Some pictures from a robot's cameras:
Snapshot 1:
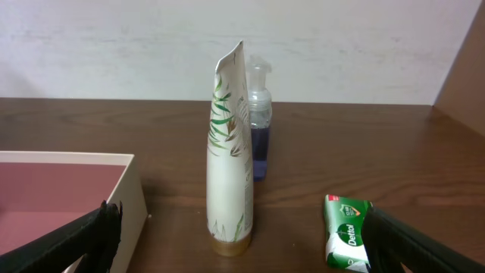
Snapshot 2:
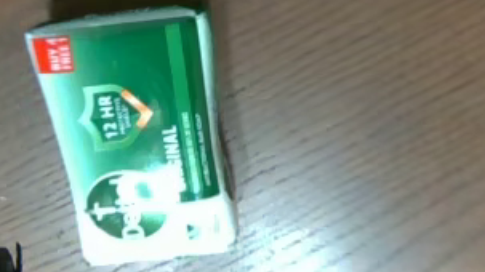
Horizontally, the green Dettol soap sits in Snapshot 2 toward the left.
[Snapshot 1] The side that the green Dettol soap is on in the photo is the right.
